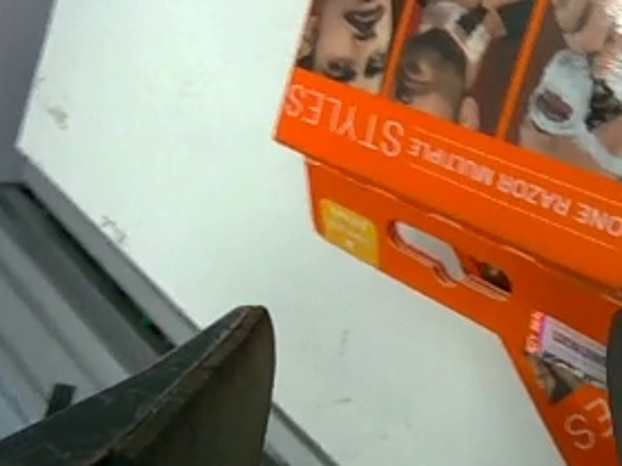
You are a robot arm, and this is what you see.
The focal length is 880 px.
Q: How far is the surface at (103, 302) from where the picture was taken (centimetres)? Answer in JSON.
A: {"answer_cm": 39.7}
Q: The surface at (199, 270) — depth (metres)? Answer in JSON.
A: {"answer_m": 0.326}
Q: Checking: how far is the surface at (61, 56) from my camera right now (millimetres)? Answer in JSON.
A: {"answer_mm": 404}
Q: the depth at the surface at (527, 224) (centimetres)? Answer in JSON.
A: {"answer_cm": 16.2}
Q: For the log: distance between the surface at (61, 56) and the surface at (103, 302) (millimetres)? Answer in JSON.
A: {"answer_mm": 110}
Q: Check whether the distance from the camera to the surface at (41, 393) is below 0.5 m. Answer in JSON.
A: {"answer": true}
